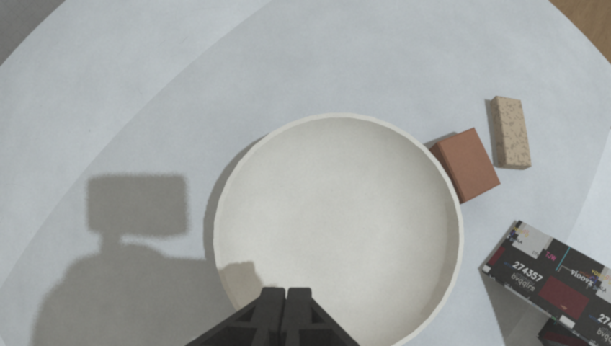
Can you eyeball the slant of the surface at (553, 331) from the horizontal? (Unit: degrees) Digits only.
90

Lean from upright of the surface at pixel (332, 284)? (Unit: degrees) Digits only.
90

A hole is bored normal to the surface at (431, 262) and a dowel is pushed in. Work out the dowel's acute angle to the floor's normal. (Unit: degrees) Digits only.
45

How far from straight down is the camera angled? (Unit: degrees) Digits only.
14

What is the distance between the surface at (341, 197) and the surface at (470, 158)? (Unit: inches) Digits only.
3

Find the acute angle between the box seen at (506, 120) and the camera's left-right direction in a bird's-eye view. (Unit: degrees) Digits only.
86

